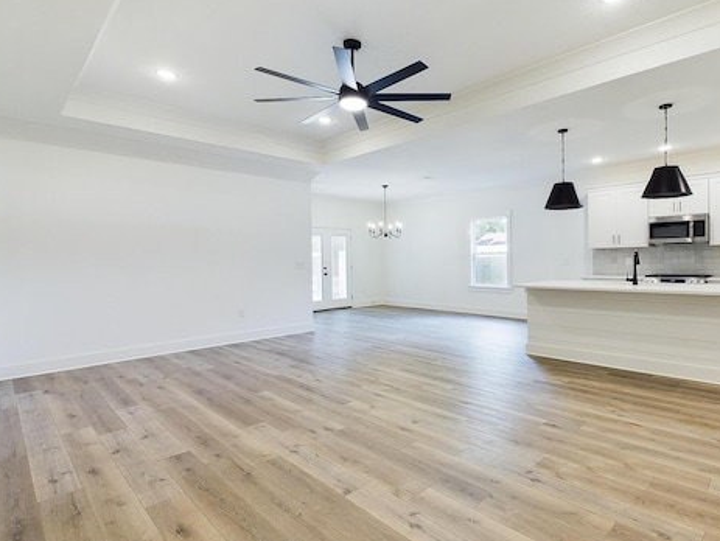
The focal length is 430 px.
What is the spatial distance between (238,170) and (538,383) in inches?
199

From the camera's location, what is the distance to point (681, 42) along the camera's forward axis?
2.90 meters

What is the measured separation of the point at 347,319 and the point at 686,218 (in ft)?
20.0

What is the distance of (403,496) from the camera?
2.35 m

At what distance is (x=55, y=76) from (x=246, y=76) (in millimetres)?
1494

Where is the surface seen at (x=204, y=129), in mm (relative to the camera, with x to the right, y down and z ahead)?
(-1914, -1781, 5494)

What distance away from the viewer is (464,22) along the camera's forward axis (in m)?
3.07

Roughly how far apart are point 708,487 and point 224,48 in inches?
178

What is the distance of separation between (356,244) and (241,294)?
448 centimetres

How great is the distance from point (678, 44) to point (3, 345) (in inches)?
274

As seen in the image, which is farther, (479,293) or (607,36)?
(479,293)

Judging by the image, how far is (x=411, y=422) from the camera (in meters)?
3.33

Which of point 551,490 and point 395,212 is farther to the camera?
point 395,212

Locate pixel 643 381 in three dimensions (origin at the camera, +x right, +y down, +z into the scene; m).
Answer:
(2.76, 1.08, 3.97)

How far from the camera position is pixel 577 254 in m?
7.43

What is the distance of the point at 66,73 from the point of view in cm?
362

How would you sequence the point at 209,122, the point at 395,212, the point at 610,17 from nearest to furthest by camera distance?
the point at 610,17
the point at 209,122
the point at 395,212

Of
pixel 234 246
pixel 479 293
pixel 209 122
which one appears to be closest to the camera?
pixel 209 122

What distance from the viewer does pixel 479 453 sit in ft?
9.04

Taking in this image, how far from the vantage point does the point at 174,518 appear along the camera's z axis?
231cm

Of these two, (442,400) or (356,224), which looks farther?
(356,224)

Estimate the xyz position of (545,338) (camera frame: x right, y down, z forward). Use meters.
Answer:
(2.29, 0.82, 5.11)

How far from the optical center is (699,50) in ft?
9.28
